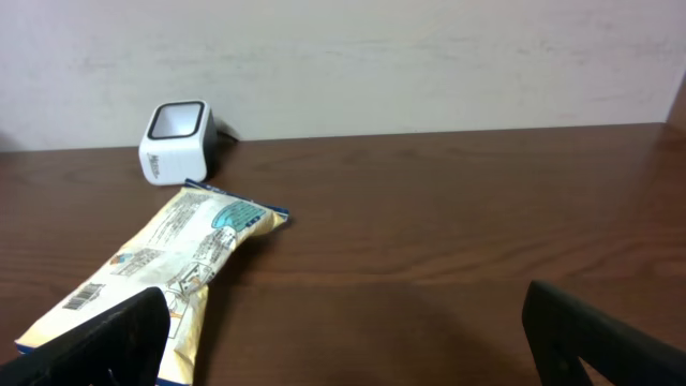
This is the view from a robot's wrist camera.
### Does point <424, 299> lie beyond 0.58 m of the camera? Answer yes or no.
No

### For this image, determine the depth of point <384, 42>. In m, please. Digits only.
0.540

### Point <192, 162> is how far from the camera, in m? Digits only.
0.480

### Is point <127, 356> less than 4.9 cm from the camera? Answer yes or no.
No

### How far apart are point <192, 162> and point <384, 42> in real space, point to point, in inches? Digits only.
13.4

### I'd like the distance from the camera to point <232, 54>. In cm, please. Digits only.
55.0

